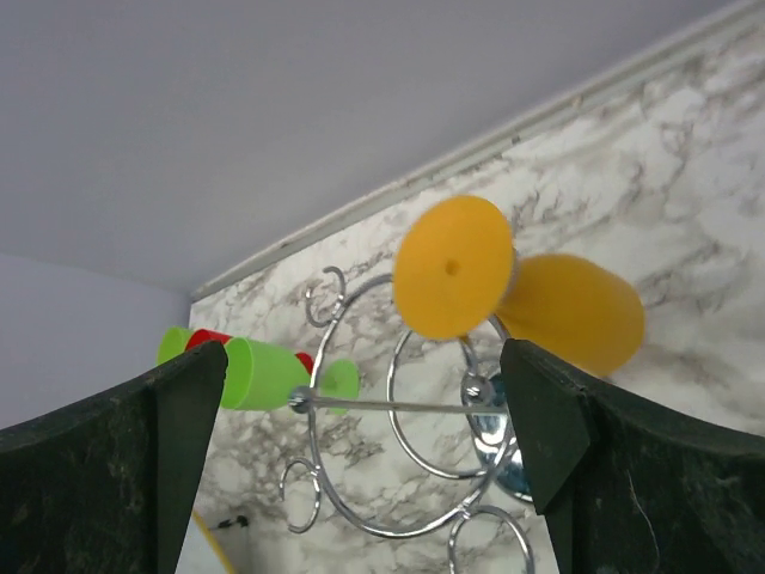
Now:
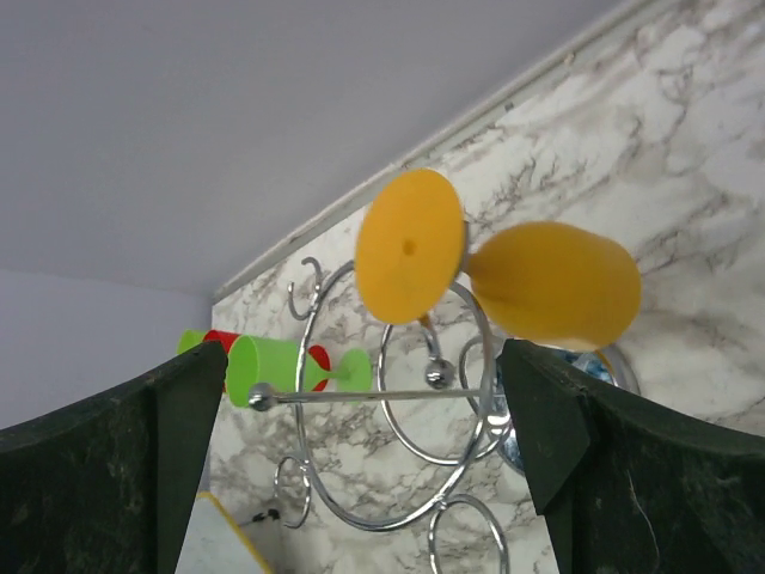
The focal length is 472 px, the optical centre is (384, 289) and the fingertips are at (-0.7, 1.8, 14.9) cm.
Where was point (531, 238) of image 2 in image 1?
[550, 267]
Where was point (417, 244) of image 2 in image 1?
[461, 265]
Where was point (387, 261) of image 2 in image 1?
[429, 279]
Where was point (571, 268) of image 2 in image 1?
[588, 299]
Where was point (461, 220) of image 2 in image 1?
[511, 247]
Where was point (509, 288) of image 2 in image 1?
[529, 312]
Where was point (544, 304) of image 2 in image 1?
[561, 330]
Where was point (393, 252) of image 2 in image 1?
[436, 271]
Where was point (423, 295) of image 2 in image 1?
[467, 314]
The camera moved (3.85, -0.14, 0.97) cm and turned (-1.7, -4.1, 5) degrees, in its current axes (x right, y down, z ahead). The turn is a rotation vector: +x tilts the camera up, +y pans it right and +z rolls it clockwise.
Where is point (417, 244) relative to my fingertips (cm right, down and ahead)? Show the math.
Same point in image 1: (461, 265)
Lens distortion: small
Corrected for the turn = (461, 265) rotated by (1.7, 4.1, -5) degrees = (493, 242)
Parallax in x = 493 - 417 = 76 px
Pixels from centre = 493 - 384 = 109 px
Depth = (focal length * move right - pixels from centre * move ahead) / parallax = (472 * 3.85 - 109 * 0.97) / 76 = (1817.2 - 105.73) / 76 = 1711.47 / 76 = 22.5 cm
Right of the camera = (x - centre x) * depth / focal length = (417 - 384) * 22.5 / 472 = 1.6 cm
Down from the camera = (y - centre y) * depth / focal length = (244 - 289) * 22.5 / 472 = -2.1 cm
Offset = (right, down, depth) - fingertips = (1.6, -2.1, 22.5) - (-0.7, 1.8, 14.9) = (2.3, -3.9, 7.6) cm
Would closing now pinch that exact spot? no
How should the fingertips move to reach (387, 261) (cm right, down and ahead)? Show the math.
Same point in image 1: (429, 279)
Lens distortion: small
Corrected for the turn = (429, 279) rotated by (1.7, 4.1, -5) degrees = (462, 259)
Parallax in x = 462 - 387 = 75 px
Pixels from centre = 462 - 384 = 78 px
Depth = (focal length * move right - pixels from centre * move ahead) / parallax = (472 * 3.85 - 78 * 0.97) / 75 = (1817.2 - 75.66) / 75 = 1741.54 / 75 = 23.2 cm
Right of the camera = (x - centre x) * depth / focal length = (387 - 384) * 23.2 / 472 = 0.1 cm
Down from the camera = (y - centre y) * depth / focal length = (261 - 289) * 23.2 / 472 = -1.4 cm
Offset = (right, down, depth) - fingertips = (0.1, -1.4, 23.2) - (-0.7, 1.8, 14.9) = (0.8, -3.2, 8.3) cm
Would closing now pinch that exact spot? no
